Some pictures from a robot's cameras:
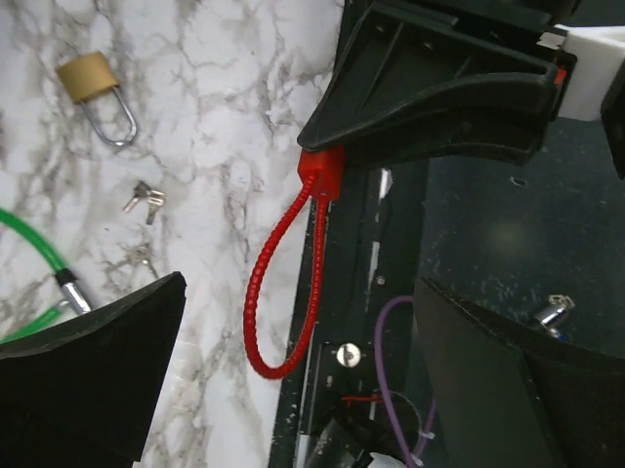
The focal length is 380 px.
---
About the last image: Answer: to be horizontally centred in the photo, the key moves right.
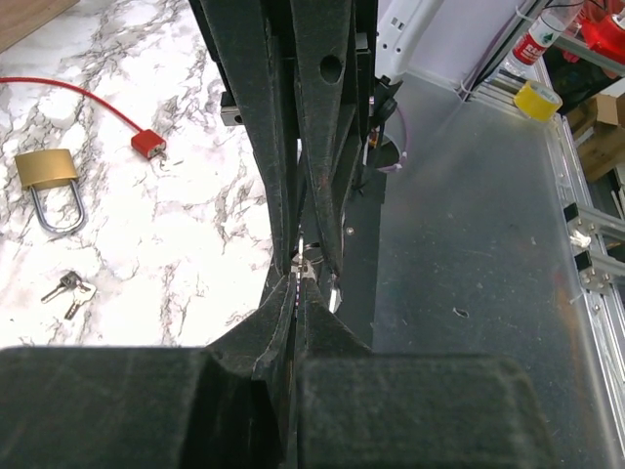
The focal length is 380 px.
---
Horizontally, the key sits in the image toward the left.
